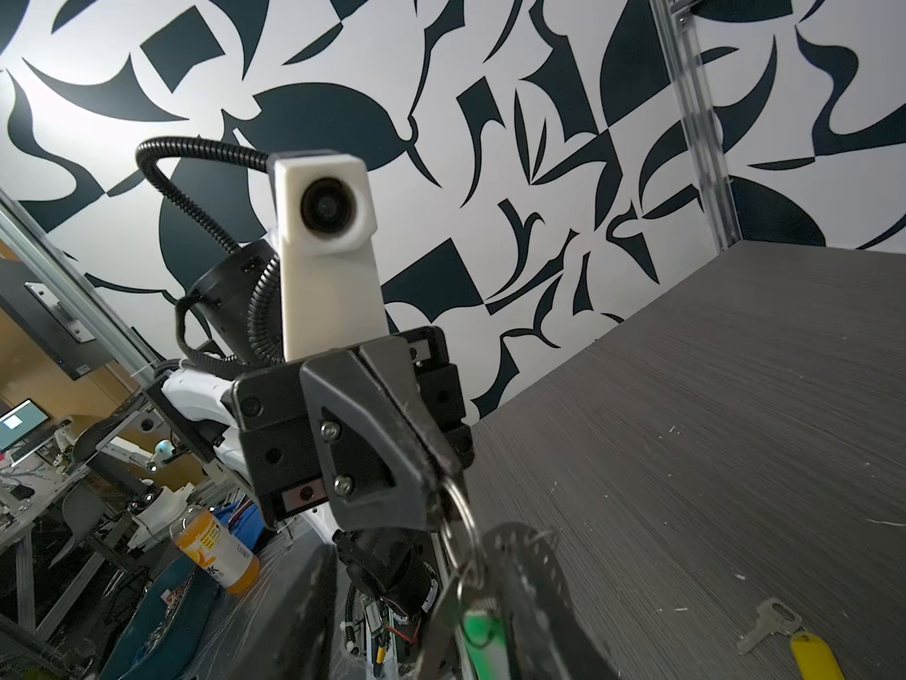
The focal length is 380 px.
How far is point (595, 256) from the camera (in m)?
0.740
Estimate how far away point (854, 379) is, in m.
0.411
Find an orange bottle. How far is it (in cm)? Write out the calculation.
Location: (201, 536)
Opposite edges: (180, 516), (251, 584)
Apparent size = sqrt((251 - 180)**2 + (584 - 516)**2) = 98 px
True size ~ 17.3 cm
Depth = focal length * true size / apparent size = 380 * 17.3 / 98 = 67.1 cm
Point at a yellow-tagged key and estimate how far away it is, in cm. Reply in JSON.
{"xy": [805, 653], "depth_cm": 27.7}
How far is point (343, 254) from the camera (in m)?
0.160
